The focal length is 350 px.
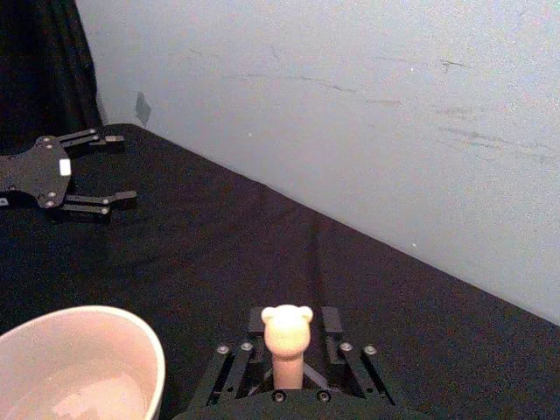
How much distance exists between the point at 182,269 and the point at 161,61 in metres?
0.429

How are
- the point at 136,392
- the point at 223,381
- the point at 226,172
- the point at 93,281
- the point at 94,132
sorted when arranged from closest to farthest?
the point at 223,381
the point at 136,392
the point at 94,132
the point at 93,281
the point at 226,172

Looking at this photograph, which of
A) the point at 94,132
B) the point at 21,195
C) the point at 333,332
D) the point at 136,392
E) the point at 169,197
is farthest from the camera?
the point at 169,197

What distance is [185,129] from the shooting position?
66.9 centimetres

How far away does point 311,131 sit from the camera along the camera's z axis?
46.3cm

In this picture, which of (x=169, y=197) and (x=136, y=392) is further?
(x=169, y=197)

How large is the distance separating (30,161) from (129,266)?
5.97 inches

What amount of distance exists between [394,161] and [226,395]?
0.345 metres

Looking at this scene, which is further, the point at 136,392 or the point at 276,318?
the point at 136,392

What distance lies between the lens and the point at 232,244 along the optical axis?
1.428 feet

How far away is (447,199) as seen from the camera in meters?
0.373

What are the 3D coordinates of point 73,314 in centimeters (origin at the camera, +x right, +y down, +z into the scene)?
(-15.0, 7.7, 25.2)

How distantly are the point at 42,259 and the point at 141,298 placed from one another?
0.146m

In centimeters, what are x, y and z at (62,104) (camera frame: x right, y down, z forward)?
(-52.1, -25.6, 82.6)

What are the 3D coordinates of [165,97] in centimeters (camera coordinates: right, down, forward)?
(-21.9, -22.0, 67.0)

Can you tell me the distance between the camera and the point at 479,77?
0.308m

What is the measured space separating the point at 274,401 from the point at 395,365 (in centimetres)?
23.8

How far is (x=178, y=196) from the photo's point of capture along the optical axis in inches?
20.95

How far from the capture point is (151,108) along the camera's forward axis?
724 millimetres

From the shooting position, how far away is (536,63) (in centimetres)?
27.7

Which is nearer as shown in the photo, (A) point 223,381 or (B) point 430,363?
(A) point 223,381

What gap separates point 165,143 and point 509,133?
1.964 ft

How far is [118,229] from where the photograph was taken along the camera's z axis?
0.457 metres
